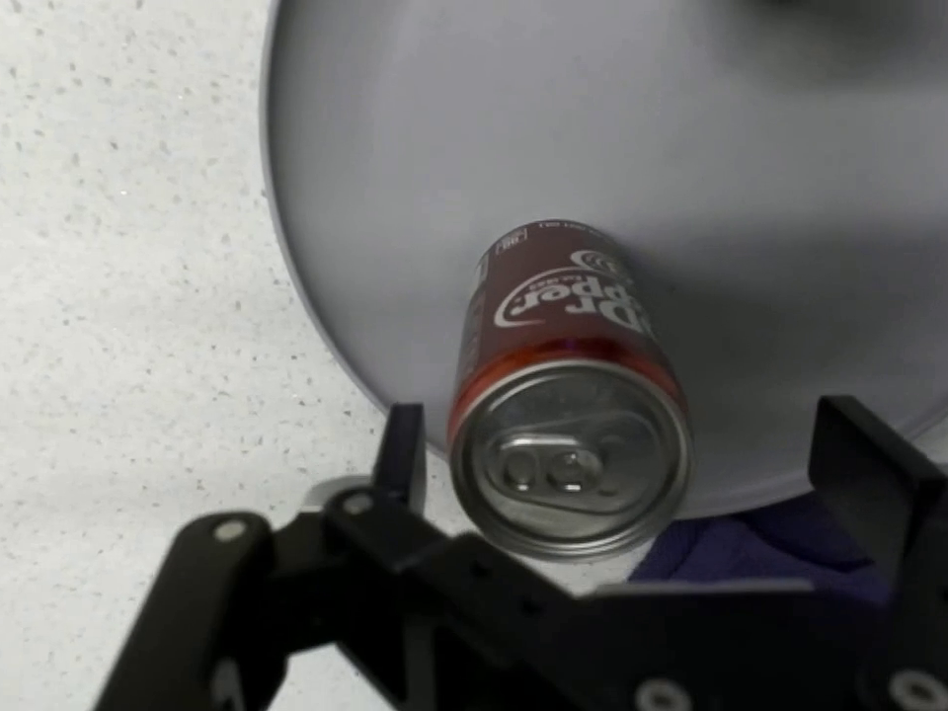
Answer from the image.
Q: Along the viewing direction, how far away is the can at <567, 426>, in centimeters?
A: 15.5 centimeters
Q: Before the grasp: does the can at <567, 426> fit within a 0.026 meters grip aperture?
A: no
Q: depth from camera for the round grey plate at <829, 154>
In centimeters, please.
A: 23.3 centimeters
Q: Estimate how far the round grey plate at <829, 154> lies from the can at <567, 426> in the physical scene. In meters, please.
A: 0.146 meters
